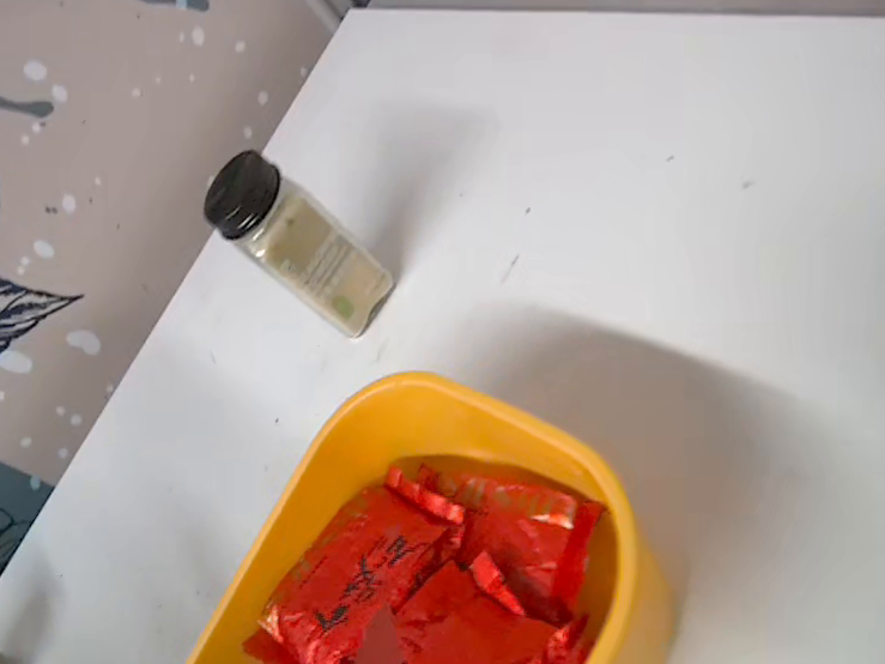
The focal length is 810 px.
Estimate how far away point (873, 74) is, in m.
0.329
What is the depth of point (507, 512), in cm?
31.8
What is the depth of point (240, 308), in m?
0.551
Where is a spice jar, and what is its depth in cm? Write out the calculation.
Position in the image: (261, 210)
Edges: (217, 175), (379, 306)
Size in pixels = sqrt((379 - 217)^2 + (306 - 175)^2) = 208 px
Real size: about 10.9 cm
Depth = focal length * real size / size in pixels = 810 * 10.9 / 208 = 42.4 cm
